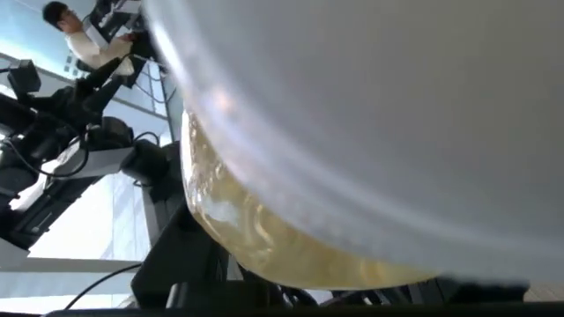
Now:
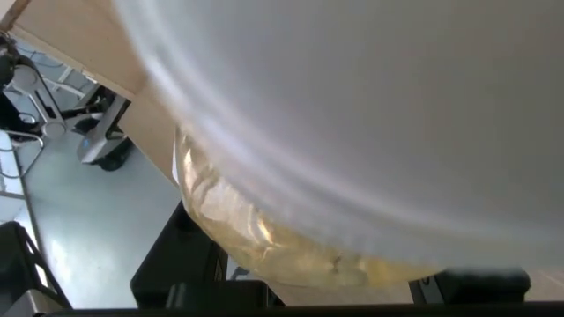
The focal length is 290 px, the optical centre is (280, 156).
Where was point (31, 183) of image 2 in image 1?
[173, 111]
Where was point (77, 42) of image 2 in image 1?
out of view
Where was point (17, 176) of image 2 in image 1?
[164, 104]
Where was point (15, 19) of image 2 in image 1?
out of view
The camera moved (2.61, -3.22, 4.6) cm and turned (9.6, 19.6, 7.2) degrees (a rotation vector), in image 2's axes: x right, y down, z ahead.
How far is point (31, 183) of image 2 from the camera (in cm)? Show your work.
Match in image 1: (173, 111)
Lens distortion: small
Corrected for the turn = (173, 111) rotated by (-9.6, -19.6, -7.2) degrees = (37, 180)
Shift in x = 37 - 31 = 6 px, too small to triangulate
Depth by eye ≈ 230.1 cm
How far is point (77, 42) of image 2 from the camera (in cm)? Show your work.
Match in image 1: out of view, so can't triangulate
Depth by eye ≈ 62.0 cm
